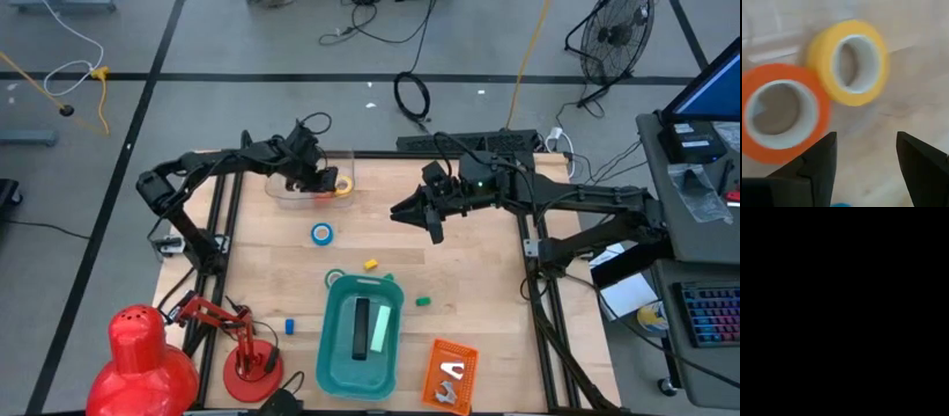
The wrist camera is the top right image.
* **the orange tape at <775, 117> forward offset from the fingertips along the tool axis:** 0.028 meters
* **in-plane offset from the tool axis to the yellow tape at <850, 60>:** left by 0.009 meters, then up by 0.037 meters
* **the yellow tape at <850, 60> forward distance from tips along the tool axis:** 0.072 meters
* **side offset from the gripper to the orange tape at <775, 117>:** left by 0.063 meters
